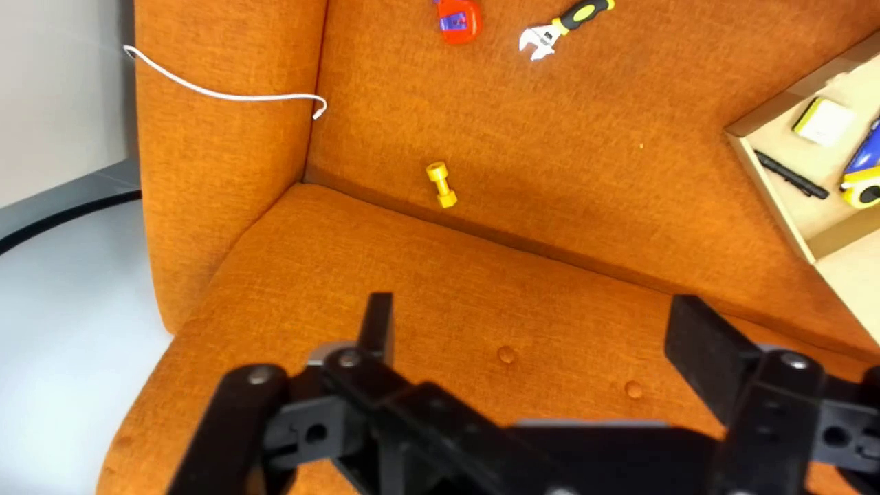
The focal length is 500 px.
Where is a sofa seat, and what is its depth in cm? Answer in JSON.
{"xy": [619, 205], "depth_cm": 81.7}
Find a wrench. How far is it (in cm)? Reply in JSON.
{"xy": [560, 28], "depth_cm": 70.6}
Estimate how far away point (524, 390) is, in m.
0.668
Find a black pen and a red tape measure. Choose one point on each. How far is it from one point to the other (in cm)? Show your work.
Black pen: pixel (790, 175), depth ~ 74.2 cm
Red tape measure: pixel (459, 21), depth ~ 69.7 cm
Offset in the image plane ~ 53.0 cm
Depth offset = 74.2 - 69.7 = 4.5 cm
Total distance = sqrt(offset in the image plane**2 + depth offset**2) = sqrt(53.0**2 + 4.5**2) = 53.2 cm
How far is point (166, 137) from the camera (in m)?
0.693
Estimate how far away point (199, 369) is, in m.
0.610
